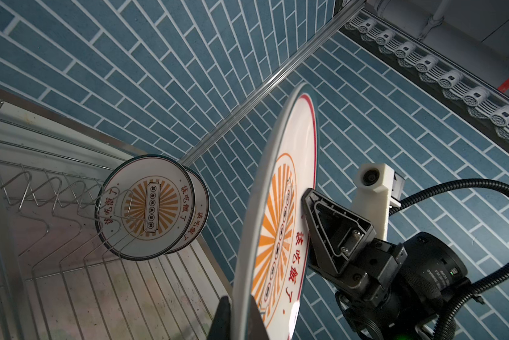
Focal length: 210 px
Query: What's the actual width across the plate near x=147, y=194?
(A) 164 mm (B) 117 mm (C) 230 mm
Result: A
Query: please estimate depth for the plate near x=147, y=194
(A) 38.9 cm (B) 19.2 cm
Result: A
